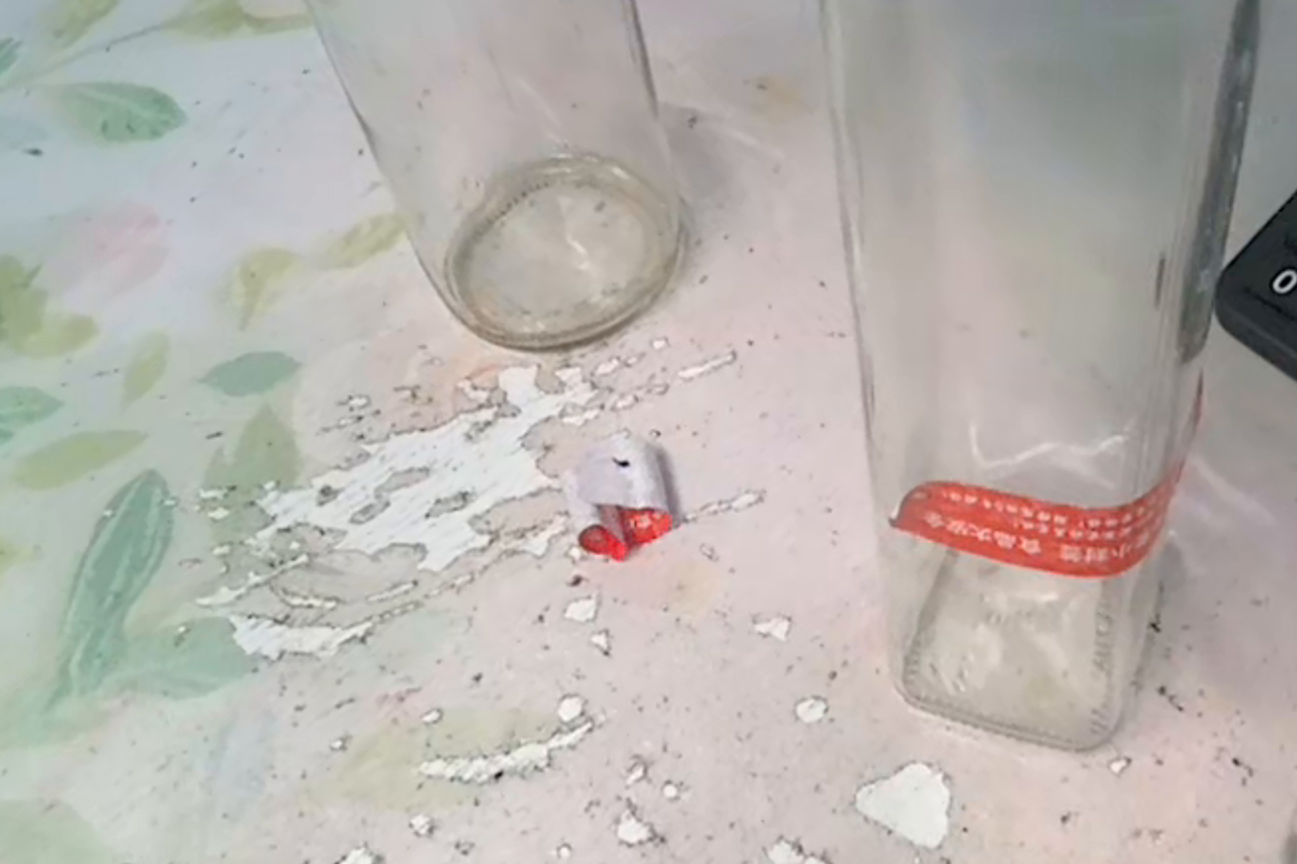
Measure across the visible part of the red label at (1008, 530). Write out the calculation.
True size ≈ 4.6 cm
Edge pixels: (914, 538), (1164, 517)
Size in the image = √((1164 − 914)² + (538 − 517)²) = 251 px
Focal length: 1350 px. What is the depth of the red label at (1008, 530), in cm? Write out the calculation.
Distance = focal length × true size ÷ size in the image = 1350 × 4.6 ÷ 251 = 24.7 cm
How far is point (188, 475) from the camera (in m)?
0.371
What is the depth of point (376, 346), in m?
0.390
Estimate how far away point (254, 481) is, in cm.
36.7
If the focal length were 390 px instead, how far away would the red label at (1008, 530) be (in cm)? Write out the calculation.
Distance = focal length × true size ÷ size in the image = 390 × 4.6 ÷ 251 = 7.1 cm
